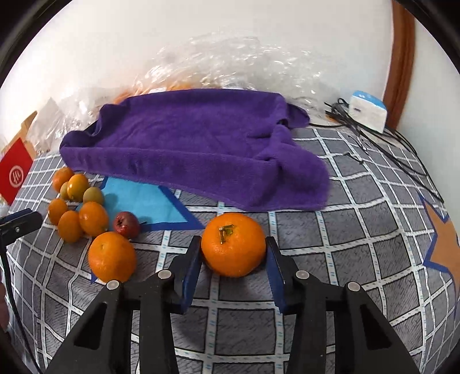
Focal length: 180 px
Which side edge of the image is the larger orange at pixel 233,247 not nearer to than the yellow-green round fruit at pixel 93,194, right or left?
A) left
B) right
A) left
If the only one of the yellow-green round fruit at pixel 93,194 and the larger orange at pixel 233,247 left unmoved is the one nearest the lens, is the larger orange at pixel 233,247 left unmoved?
A) no
B) yes
B) yes
If tape were laid horizontally from the left edge of the picture, which would it reach using less tape, the yellow-green round fruit at pixel 93,194 or the larger orange at pixel 233,247?
A) the yellow-green round fruit
B) the larger orange
A) the yellow-green round fruit
